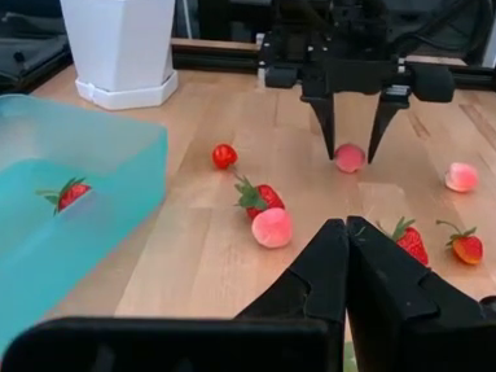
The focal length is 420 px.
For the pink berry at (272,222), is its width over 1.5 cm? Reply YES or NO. YES.
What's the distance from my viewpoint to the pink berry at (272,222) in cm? ~34.5 cm.
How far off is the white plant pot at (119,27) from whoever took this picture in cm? ~48.9 cm.
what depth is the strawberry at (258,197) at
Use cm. ~37.2 cm.
